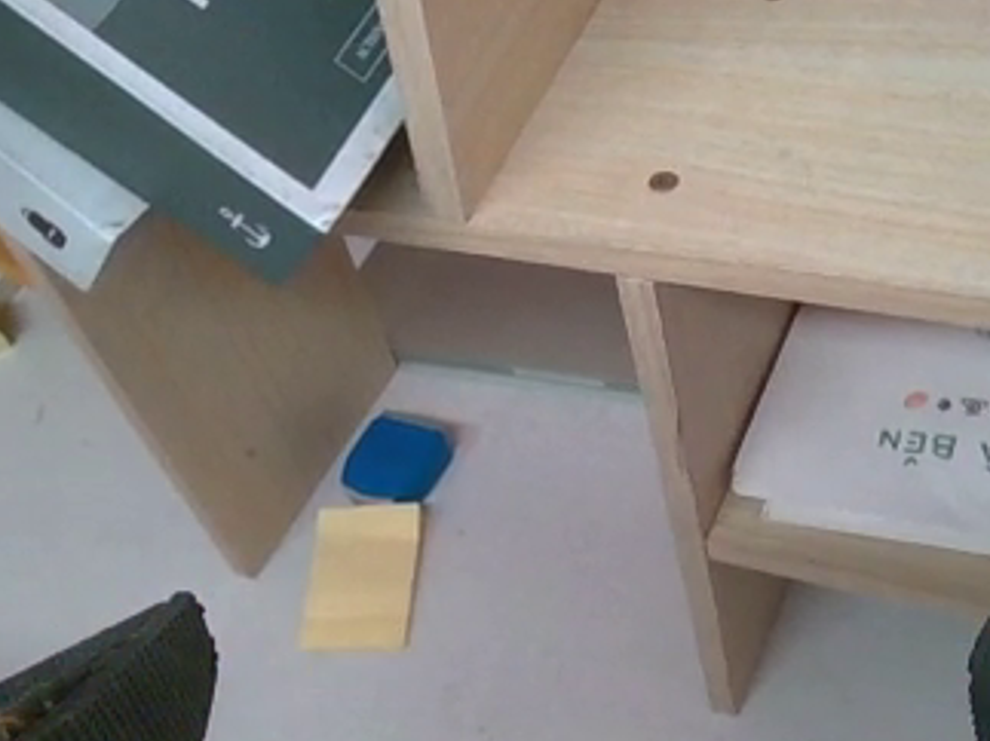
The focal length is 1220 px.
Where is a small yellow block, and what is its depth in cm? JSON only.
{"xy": [366, 543], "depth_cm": 58.3}
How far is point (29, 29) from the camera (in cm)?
27.5
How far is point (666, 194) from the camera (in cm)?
32.3
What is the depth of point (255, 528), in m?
0.59
